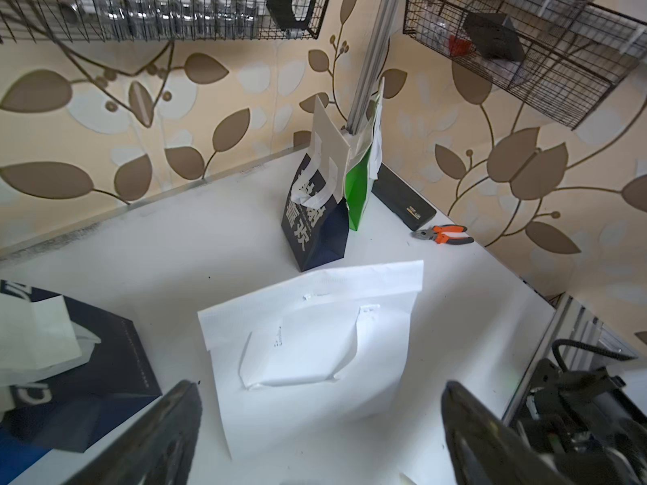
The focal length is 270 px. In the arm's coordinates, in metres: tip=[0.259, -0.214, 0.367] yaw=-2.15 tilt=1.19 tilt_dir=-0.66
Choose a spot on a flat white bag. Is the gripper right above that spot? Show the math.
Flat white bag: pixel (311, 336)
Where the gripper would land: (268, 466)
Offset right in the picture ≈ 0.026 m
Offset up in the picture ≈ 0.094 m
Picture right, in the arm's axes = (cos(yaw), sin(yaw)) = (cos(-2.15), sin(-2.15)) = (-0.547, -0.837)
Picture up, in the arm's axes = (-sin(yaw), cos(yaw)) = (0.837, -0.547)
Move = offset right × picture right + offset up × picture up = 0.026 × (-0.547, -0.837) + 0.094 × (0.837, -0.547) = (0.064, -0.073) m
Target = tip + move = (0.259, -0.214) + (0.064, -0.073) = (0.323, -0.287) m
Length of the move = √(0.064² + (-0.073)²) = 0.097 m
Lined up (within 0.02 m)? 0.097 ≥ 0.02, so no
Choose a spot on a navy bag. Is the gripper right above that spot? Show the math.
Navy bag: pixel (315, 226)
Where the gripper would land: (268, 466)
Offset right in the picture ≈ 0.035 m
Offset up in the picture ≈ 0.288 m
Picture right, in the arm's axes = (cos(yaw), sin(yaw)) = (cos(-2.15), sin(-2.15)) = (-0.547, -0.837)
Picture up, in the arm's axes = (-sin(yaw), cos(yaw)) = (0.837, -0.547)
Move = offset right × picture right + offset up × picture up = 0.035 × (-0.547, -0.837) + 0.288 × (0.837, -0.547) = (0.222, -0.187) m
Target = tip + move = (0.259, -0.214) + (0.222, -0.187) = (0.481, -0.401) m
Length of the move = √(0.222² + (-0.187)²) = 0.290 m
Lined up (within 0.02 m)? 0.290 ≥ 0.02, so no
